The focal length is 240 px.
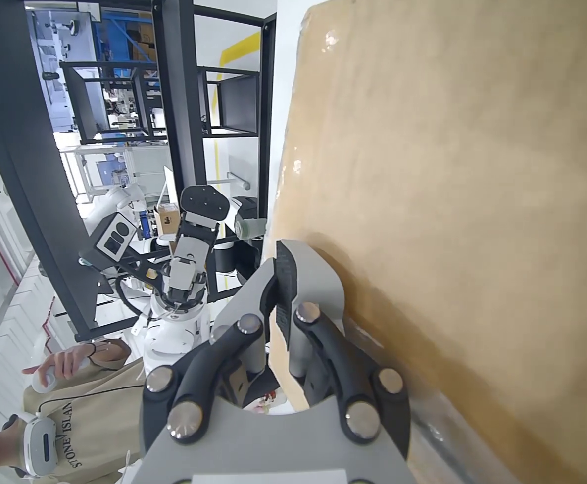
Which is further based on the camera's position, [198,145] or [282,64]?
[198,145]

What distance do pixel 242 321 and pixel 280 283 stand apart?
2.8cm

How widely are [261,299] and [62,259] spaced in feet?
2.040

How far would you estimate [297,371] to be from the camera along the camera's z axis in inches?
3.48

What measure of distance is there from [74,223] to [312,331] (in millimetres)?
790

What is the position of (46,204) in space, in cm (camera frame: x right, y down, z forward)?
(-51.0, -7.6, 44.9)

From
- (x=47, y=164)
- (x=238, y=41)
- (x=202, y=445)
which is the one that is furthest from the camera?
(x=238, y=41)

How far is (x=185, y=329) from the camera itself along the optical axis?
35.5 cm

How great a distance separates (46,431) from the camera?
595 mm

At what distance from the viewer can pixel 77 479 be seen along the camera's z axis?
56.8 cm

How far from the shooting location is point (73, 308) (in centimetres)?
49.2

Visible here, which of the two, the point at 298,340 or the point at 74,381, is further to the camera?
the point at 74,381

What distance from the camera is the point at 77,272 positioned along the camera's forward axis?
551mm

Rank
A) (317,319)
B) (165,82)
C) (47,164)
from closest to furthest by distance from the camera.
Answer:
1. (317,319)
2. (47,164)
3. (165,82)

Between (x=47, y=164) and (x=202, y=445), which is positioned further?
(x=47, y=164)

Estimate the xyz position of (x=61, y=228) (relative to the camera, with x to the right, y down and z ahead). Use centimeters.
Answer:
(-53.1, -2.8, 50.4)

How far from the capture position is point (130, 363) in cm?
74.2

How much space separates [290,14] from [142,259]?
41.2 centimetres

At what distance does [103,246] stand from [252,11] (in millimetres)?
1969

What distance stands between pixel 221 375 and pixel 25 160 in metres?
0.609

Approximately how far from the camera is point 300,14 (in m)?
0.313

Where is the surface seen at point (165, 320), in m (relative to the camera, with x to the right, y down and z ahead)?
(-0.187, 0.116, 0.335)

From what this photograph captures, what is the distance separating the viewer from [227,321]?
87mm
